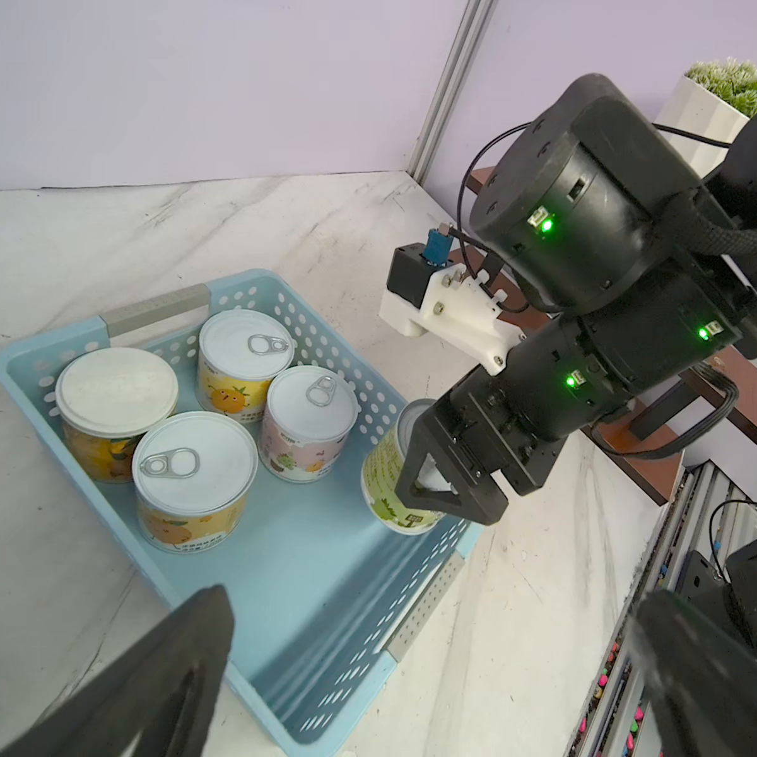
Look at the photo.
What's the grasp width for the pink-labelled tin at (309, 403)? No need to be exact.
=> approximately 7 cm
